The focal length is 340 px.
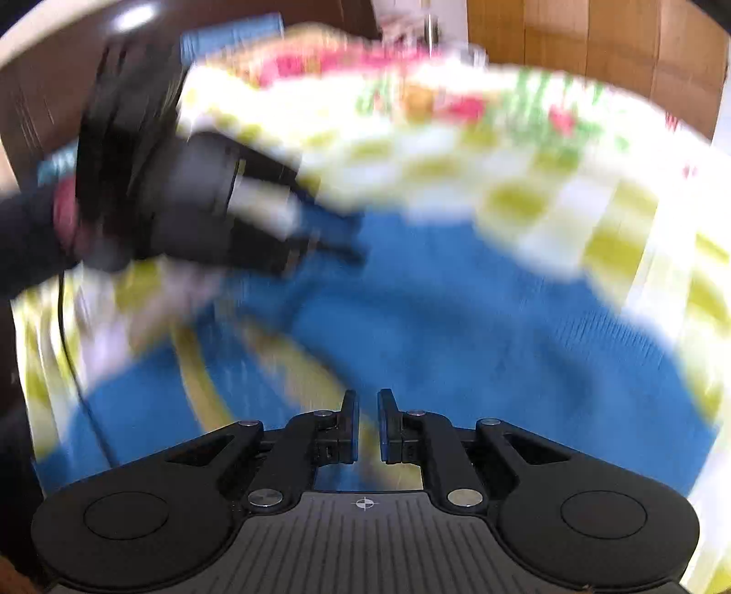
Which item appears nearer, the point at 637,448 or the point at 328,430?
the point at 328,430

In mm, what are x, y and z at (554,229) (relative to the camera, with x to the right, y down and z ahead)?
(181, -84, 287)

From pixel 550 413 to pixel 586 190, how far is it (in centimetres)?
28.6

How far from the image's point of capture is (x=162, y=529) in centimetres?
4.1

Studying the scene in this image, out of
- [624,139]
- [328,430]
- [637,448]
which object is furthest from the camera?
[624,139]

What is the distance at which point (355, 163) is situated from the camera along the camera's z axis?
1.337ft

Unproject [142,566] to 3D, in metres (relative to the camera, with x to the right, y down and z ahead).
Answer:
(-0.034, 0.038, 0.032)

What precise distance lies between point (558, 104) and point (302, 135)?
0.624 metres

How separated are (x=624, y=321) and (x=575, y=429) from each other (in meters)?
0.105

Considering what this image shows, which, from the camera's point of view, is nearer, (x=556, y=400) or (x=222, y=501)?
(x=222, y=501)

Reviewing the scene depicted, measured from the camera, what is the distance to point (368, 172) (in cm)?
38.7

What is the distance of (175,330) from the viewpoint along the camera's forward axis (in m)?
0.244

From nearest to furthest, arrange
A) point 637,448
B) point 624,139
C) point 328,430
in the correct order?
point 328,430
point 637,448
point 624,139

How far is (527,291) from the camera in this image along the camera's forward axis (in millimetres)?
236

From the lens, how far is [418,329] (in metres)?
0.225

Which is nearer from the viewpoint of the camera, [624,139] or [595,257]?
[595,257]

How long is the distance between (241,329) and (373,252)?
0.121 metres

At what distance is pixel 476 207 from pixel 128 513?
1.131 feet

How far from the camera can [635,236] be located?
25.8cm

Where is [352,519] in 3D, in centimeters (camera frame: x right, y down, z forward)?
(-0.3, 3.4, 5.0)

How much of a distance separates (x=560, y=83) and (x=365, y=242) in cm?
79.4

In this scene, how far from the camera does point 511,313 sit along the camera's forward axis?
0.738ft

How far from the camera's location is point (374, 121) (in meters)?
0.498
